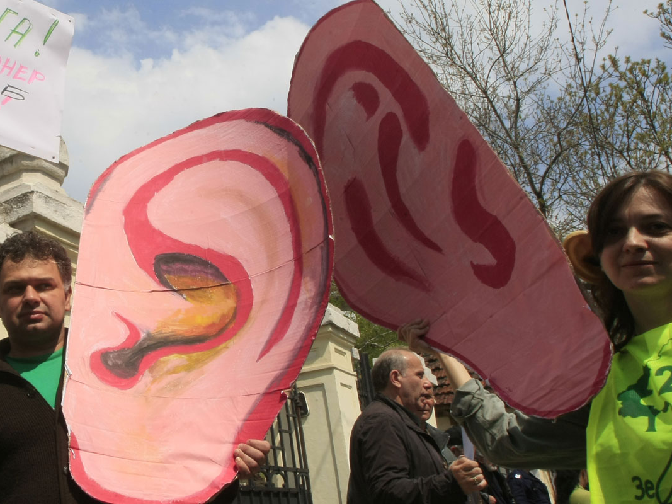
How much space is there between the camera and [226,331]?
2099 millimetres

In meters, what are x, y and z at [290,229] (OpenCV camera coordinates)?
(-0.14, -0.07, 2.14)

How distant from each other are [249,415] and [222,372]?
17 centimetres

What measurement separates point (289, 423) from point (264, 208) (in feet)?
10.8

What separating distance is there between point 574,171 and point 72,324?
11158 millimetres

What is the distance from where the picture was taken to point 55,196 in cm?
385

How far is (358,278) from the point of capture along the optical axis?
7.16 feet

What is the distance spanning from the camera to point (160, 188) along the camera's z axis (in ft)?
7.70

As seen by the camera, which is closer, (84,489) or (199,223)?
(84,489)

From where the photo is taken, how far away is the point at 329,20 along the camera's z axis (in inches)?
84.7

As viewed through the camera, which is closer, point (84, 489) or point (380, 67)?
point (84, 489)

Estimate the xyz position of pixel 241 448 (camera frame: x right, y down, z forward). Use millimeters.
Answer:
(-241, 500, 1853)

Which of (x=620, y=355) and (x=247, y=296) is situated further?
(x=247, y=296)

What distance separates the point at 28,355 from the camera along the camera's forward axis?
83.3 inches

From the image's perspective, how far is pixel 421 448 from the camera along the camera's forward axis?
3009 mm

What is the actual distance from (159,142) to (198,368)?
0.80 metres

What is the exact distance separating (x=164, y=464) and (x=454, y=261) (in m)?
0.92

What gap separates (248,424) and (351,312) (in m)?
18.5

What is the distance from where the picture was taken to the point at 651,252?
1.52 metres

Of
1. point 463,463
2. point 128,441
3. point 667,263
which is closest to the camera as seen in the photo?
point 667,263

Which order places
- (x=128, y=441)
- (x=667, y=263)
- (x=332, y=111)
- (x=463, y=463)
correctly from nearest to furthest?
1. (x=667, y=263)
2. (x=128, y=441)
3. (x=332, y=111)
4. (x=463, y=463)

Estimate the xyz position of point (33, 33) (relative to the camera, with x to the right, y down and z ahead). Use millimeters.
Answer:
(-1140, -825, 2728)

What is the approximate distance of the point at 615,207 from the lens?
1611 millimetres
